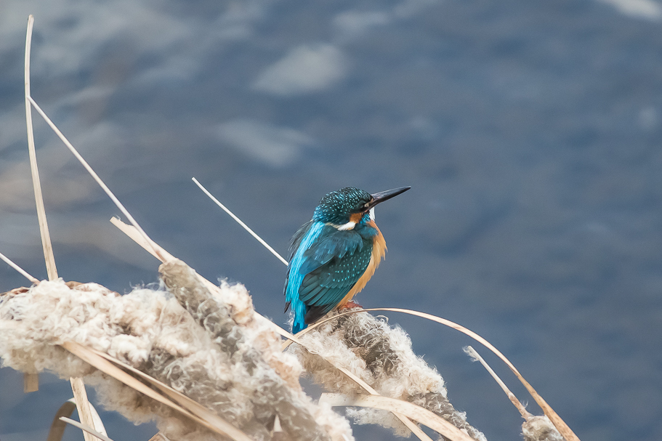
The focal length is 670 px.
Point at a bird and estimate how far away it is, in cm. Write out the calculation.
Position in the image: (334, 253)
Edges: (292, 332), (368, 194)
Size in pixels = sqrt((368 - 292)^2 + (332 - 194)^2) = 158 px
True size: about 12.5 cm
Depth = focal length * true size / size in pixels = 670 * 12.5 / 158 = 53.0 cm
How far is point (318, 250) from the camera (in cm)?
51.9
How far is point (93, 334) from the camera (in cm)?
24.8
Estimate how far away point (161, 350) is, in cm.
25.1
